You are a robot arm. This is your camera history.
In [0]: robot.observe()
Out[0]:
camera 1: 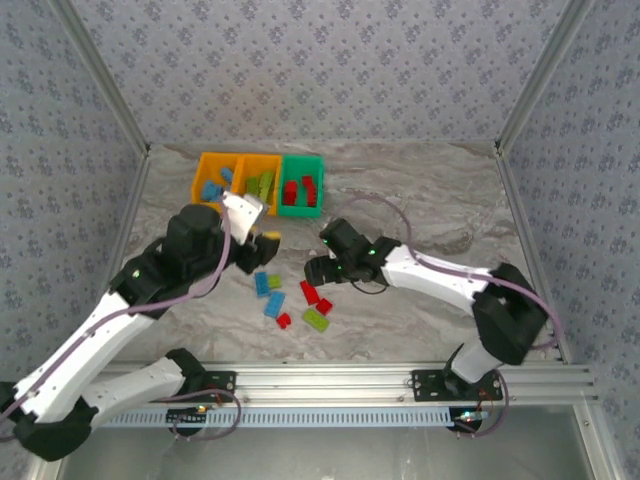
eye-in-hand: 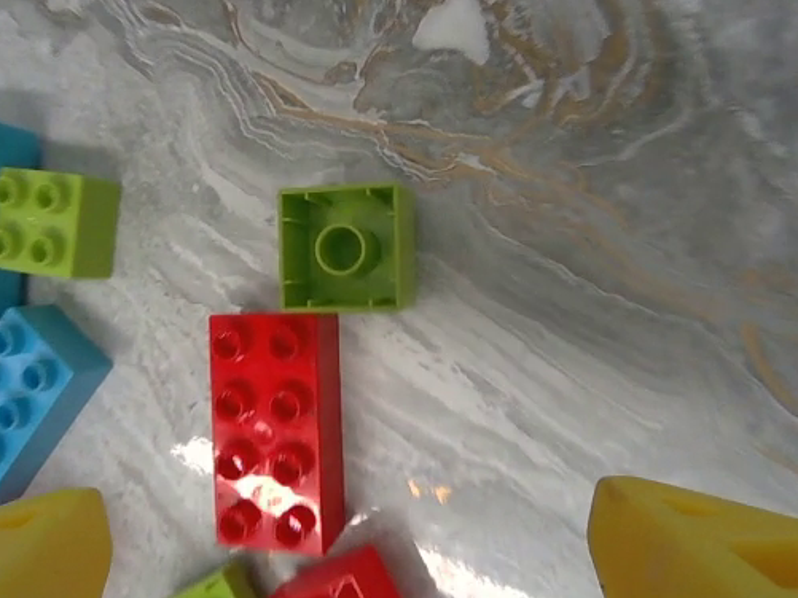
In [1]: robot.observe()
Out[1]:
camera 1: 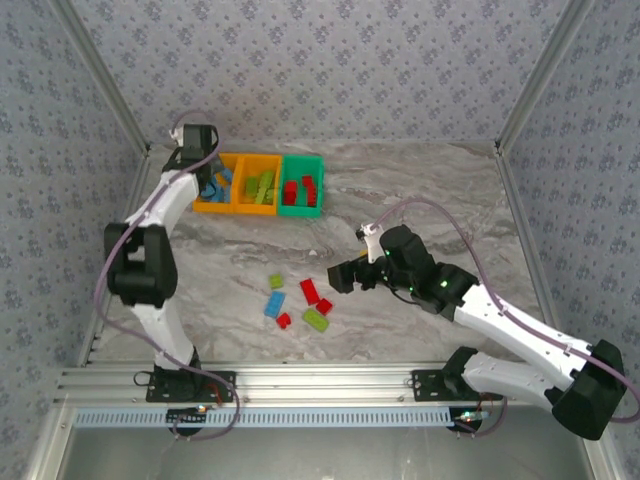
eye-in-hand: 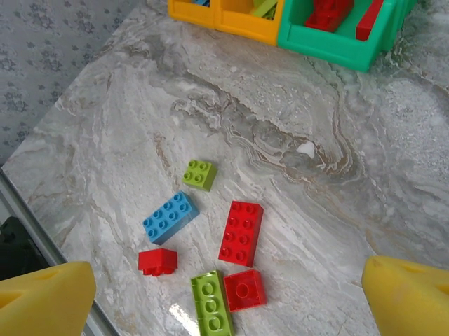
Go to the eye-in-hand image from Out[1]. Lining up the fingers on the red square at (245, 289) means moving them 1 inch right and 6 inches down.
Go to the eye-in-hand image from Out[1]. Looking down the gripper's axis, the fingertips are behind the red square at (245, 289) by 5 inches.
